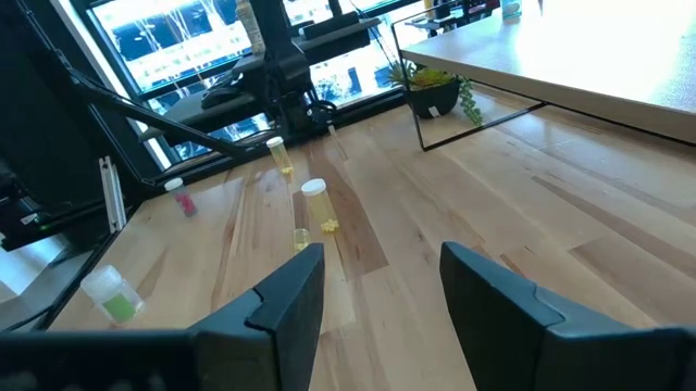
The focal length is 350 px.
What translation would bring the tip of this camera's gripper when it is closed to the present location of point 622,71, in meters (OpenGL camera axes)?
(0.131, 0.085, -0.076)

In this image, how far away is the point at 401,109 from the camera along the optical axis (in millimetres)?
723

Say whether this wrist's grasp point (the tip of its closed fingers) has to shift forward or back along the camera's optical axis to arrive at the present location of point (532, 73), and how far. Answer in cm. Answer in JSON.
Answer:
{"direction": "forward", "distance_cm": 11.6}

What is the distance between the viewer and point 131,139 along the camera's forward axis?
2.334ft

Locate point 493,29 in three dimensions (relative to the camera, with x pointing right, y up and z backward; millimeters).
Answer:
(151, 182, -384)

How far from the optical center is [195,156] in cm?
81.8

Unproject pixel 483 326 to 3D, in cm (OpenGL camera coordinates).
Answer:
(2.9, -2.9, -7.9)

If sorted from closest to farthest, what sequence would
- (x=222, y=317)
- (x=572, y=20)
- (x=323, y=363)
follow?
(x=222, y=317), (x=323, y=363), (x=572, y=20)

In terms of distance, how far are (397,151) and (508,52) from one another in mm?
274

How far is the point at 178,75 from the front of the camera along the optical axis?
222.6 centimetres

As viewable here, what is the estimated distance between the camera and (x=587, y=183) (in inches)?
13.81

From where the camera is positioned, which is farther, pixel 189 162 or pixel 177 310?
pixel 189 162

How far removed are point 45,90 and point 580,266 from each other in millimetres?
855

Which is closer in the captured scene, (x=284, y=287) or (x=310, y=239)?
(x=284, y=287)

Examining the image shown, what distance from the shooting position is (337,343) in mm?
274

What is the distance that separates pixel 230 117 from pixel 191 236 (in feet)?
2.106

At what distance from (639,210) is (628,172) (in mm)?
65

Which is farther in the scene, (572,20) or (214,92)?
(214,92)

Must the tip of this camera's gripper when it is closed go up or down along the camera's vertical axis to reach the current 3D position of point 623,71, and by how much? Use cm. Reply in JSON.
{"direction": "up", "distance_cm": 8.5}

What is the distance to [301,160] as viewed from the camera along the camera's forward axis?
643 millimetres

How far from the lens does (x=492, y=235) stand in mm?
327

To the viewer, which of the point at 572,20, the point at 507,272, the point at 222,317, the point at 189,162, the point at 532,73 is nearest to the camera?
the point at 222,317

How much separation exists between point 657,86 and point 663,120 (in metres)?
0.028

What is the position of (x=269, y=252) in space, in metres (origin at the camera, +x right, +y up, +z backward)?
(-0.101, -0.066, -0.414)

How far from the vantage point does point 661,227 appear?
10.96 inches

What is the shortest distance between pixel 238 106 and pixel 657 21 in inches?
39.18

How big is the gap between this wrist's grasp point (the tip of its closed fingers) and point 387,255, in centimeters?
24.2
